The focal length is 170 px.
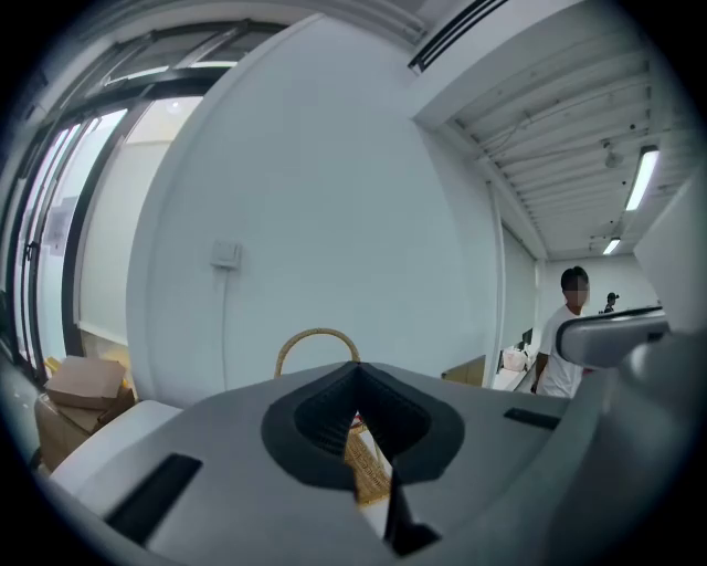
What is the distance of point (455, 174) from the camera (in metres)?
1.061

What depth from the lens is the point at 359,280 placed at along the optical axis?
65.4 cm

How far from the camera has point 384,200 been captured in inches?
28.72

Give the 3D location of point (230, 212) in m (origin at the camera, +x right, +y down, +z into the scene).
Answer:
(-0.422, -0.229, 0.459)

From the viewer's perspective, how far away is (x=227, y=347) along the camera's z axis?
44.1 centimetres

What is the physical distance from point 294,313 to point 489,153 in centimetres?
229.7

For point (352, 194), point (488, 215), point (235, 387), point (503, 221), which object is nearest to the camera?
point (235, 387)

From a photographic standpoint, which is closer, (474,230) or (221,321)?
(221,321)

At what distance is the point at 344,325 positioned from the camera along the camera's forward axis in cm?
61.6

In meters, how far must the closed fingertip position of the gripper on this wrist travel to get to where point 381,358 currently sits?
0.644

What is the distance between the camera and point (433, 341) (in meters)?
0.823

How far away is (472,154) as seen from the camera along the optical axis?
1135mm

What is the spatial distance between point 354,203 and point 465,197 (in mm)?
1022

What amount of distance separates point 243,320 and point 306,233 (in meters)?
0.365

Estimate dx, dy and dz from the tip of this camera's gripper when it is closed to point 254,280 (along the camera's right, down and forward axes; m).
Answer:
(-0.339, -0.055, 0.385)

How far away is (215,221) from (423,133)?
1.397 meters

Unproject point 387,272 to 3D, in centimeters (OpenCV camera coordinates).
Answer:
(13.5, -3.6, 71.1)

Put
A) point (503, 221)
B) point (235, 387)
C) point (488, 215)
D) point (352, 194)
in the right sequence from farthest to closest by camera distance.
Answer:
point (503, 221) → point (488, 215) → point (352, 194) → point (235, 387)

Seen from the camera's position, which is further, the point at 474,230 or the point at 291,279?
the point at 474,230

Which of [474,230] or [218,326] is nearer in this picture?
[218,326]

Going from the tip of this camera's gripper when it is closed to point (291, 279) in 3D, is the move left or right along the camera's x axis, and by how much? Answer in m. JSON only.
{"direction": "left", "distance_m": 0.229}

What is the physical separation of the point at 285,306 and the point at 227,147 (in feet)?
2.138

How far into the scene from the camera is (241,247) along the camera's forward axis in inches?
18.86

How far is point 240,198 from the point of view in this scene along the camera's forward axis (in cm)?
47.2

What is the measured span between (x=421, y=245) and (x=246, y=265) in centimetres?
77.5

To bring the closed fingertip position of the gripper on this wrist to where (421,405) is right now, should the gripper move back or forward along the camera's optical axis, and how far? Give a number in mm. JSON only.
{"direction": "back", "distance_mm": 52}

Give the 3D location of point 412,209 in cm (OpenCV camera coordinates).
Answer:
(29.4, -37.1, 80.3)
